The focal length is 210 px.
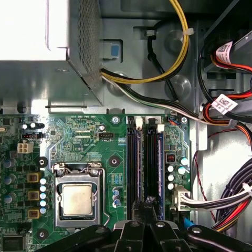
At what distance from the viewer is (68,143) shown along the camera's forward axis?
0.219 metres

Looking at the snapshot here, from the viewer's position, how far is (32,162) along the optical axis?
21.8cm

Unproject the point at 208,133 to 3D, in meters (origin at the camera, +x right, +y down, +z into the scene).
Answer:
(0.095, 0.009, 0.236)

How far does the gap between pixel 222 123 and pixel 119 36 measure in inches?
5.71

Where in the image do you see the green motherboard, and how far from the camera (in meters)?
(84, 141), 0.220 meters

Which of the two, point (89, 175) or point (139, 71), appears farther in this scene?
point (139, 71)

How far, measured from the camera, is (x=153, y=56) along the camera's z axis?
0.231 m

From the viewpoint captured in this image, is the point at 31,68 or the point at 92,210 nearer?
the point at 31,68

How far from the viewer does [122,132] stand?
8.68 inches

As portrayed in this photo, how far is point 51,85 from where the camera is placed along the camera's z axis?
0.123 meters

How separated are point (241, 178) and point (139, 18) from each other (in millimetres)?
196

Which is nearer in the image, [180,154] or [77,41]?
[77,41]

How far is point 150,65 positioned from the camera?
0.234 meters

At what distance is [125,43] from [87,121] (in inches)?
3.83

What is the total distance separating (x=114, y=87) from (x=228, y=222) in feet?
0.553

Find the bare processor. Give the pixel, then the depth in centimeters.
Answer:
(77, 201), 21.2 centimeters

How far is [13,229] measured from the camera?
215mm

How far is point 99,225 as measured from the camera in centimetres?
10.3

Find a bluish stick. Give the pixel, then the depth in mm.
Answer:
(161, 168), 200 mm

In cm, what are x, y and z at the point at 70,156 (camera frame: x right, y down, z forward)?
(-5.8, 3.2, 21.9)
